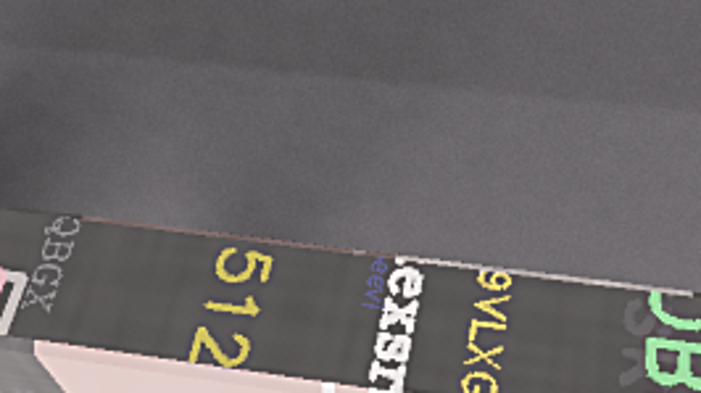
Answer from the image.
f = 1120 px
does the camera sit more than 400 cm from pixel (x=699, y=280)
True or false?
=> False
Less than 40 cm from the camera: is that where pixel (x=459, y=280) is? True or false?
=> True
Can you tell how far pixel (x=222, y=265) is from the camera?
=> About 21.1 cm.
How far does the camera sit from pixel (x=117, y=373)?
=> Estimated at 20.7 cm.
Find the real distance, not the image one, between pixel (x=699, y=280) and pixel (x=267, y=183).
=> Best guess: 78.0 cm.
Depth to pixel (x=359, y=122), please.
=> It's roughly 175.1 cm from the lens.
